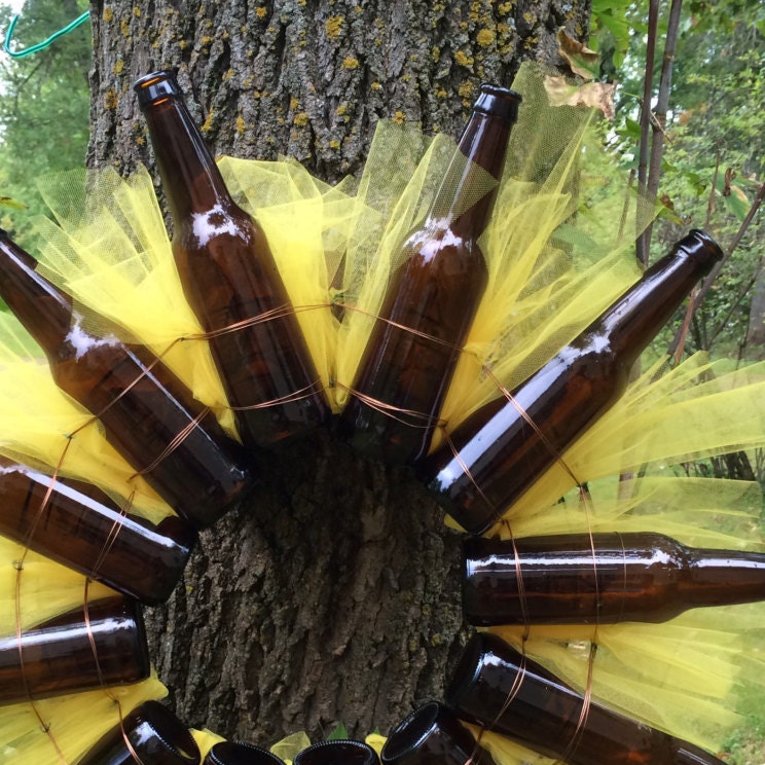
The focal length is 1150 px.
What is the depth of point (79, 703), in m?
0.688
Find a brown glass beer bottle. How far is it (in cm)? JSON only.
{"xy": [430, 298], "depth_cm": 64.1}
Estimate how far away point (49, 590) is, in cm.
68.3
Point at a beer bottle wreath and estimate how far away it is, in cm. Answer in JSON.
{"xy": [151, 454], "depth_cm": 65.5}
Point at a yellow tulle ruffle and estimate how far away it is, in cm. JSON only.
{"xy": [334, 314], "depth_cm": 68.9}
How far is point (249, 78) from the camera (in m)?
0.735
